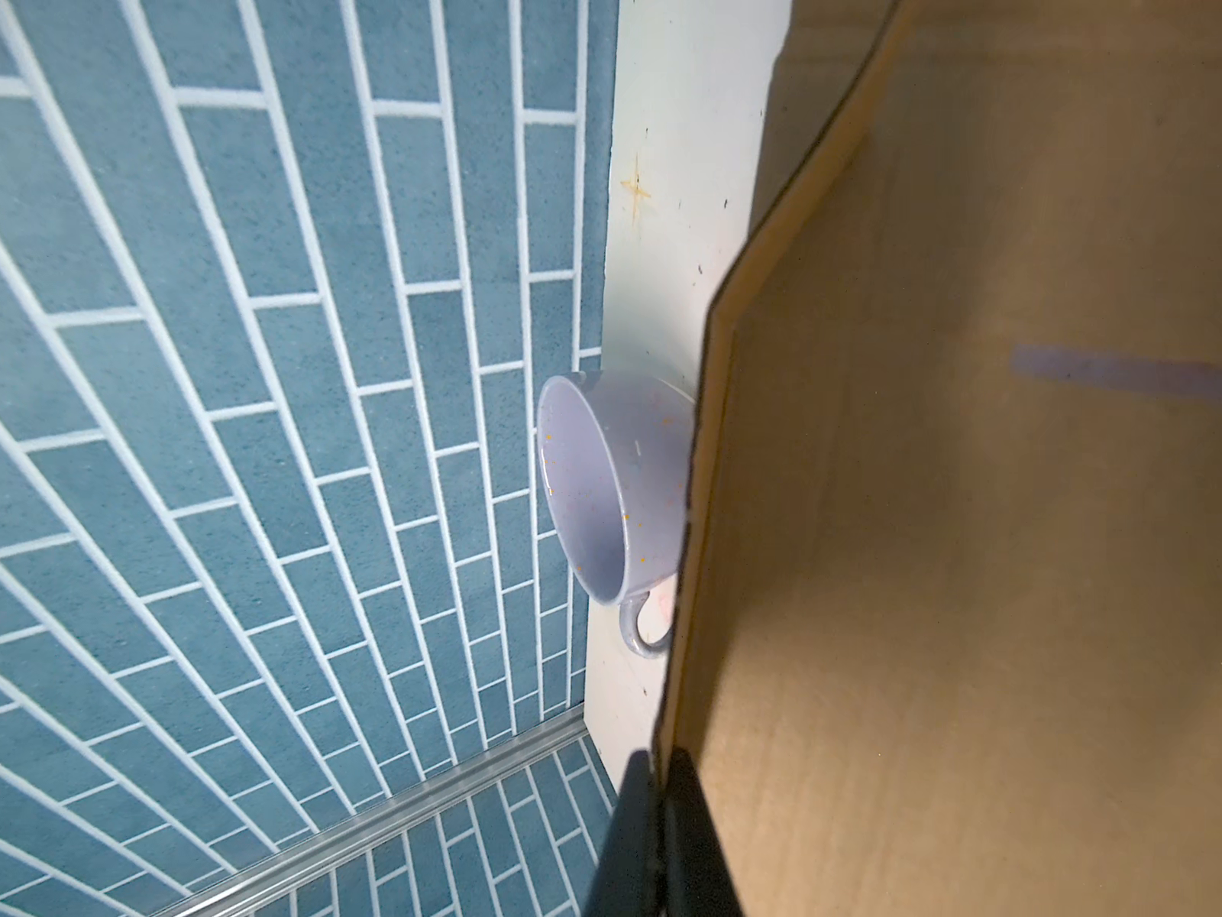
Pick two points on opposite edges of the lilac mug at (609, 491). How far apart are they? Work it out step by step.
Physical size: about 12.0 cm
Opposite edges: (601, 603), (618, 371)
Size in the image = sqrt((618 - 601)^2 + (603 - 371)^2) = 233 px
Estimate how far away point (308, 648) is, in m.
0.462
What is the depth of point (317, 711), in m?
0.513
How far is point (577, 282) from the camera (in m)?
0.395
